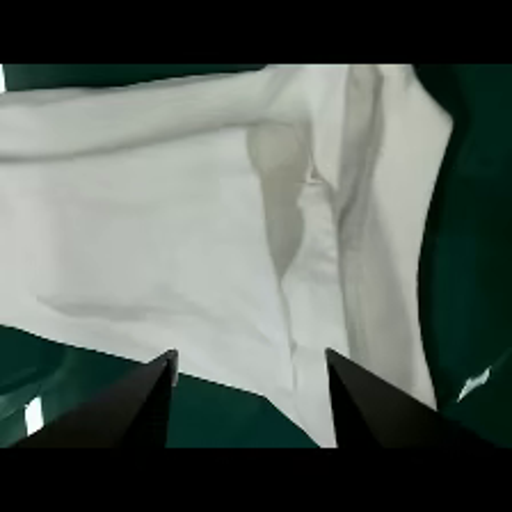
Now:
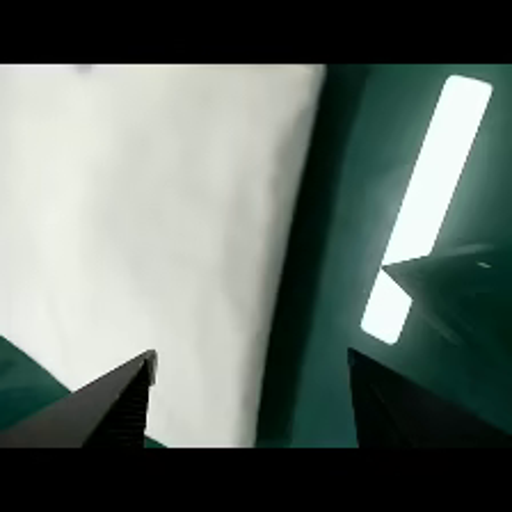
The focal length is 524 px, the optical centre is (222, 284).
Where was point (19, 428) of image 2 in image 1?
on the gripper
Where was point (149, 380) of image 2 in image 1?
on the gripper
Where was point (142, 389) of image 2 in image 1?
on the gripper
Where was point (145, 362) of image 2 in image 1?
on the gripper
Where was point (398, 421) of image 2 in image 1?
on the gripper
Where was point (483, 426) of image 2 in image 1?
on the gripper
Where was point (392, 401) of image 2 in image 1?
on the gripper
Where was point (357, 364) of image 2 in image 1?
on the gripper
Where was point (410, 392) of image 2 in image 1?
on the gripper
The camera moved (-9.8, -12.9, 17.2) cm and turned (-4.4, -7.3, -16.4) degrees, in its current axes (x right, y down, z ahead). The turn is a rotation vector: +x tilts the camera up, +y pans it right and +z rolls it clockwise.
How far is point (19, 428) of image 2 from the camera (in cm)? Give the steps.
Match in image 1: it moves with the camera, so can't triangulate
Depth by eye ≈ 11.3 cm
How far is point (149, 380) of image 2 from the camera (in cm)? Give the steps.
Match in image 1: it moves with the camera, so can't triangulate
Depth by eye ≈ 16.2 cm
